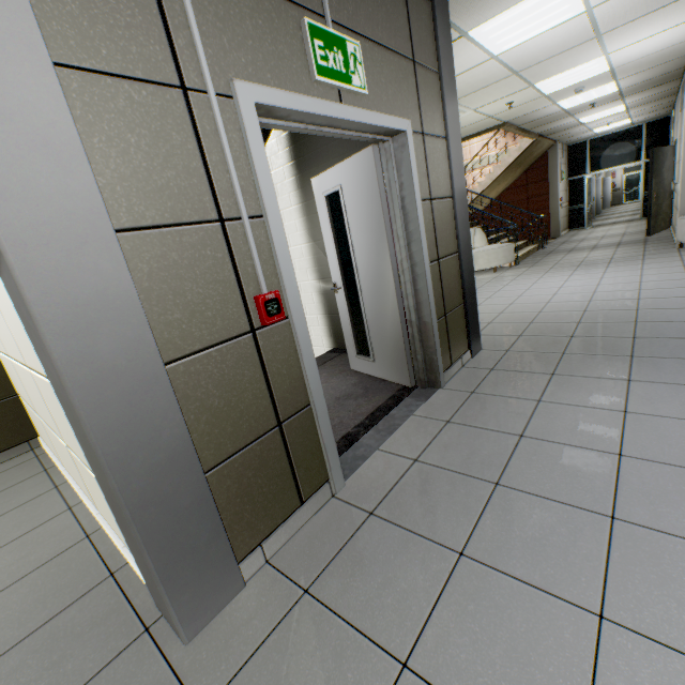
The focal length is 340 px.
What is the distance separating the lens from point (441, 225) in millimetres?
3039

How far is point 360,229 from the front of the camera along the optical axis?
10.1ft

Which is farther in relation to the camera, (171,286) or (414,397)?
(414,397)

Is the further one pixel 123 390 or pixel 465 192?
pixel 465 192

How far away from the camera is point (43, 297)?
40.5 inches

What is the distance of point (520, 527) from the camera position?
160cm

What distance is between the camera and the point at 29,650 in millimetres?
1512

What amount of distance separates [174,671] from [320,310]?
4000mm

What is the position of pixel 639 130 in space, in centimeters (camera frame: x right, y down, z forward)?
(1047, -749, 1208)

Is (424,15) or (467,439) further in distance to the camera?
(424,15)

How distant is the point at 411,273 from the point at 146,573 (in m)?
2.54

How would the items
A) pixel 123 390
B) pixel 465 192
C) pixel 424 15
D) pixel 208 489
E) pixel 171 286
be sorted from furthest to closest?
pixel 465 192
pixel 424 15
pixel 208 489
pixel 171 286
pixel 123 390

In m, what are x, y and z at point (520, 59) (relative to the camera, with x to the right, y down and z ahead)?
(2.43, -3.87, 4.68)

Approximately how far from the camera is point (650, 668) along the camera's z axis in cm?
105

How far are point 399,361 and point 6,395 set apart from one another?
4.01 meters

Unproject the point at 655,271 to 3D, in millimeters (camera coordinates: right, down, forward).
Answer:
(4967, -1129, 5434)

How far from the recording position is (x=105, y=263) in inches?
45.1

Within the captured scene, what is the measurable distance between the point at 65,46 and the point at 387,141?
2.04 meters

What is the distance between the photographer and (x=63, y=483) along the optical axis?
9.36ft

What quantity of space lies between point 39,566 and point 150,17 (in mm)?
2802

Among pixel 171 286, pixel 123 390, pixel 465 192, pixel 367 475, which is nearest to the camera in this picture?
pixel 123 390

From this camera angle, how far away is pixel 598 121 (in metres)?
10.1

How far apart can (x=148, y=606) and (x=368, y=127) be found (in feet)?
9.62
